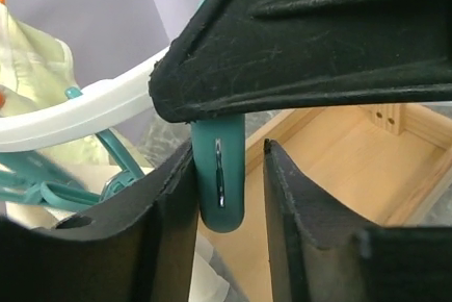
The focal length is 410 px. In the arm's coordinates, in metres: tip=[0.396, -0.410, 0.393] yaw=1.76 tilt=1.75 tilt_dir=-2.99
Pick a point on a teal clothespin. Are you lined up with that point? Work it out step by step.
Teal clothespin: at (219, 191)
Going straight down, the gripper lands: below the image
Offset right in the image: about -0.001 m
Offset up in the image: about -0.026 m, ignoring height (the point only appears above the landing spot because of the viewpoint)
Image right, in the arm's axes = (cos(yaw), sin(yaw)) = (cos(1.76), sin(1.76)) = (-0.188, 0.982)
Image up, in the arm's axes = (-sin(yaw), cos(yaw)) = (-0.982, -0.188)
Move = offset right * image right + offset up * image up = -0.001 * (-0.188, 0.982) + (-0.026) * (-0.982, -0.188) = (0.026, 0.004) m
New position = tip + move = (0.396, -0.410) + (0.026, 0.004) = (0.422, -0.406) m
Distance to move = sqrt(0.026^2 + 0.004^2) = 0.026 m
Lined up (within 0.02 m)? 0.026 >= 0.02, so no
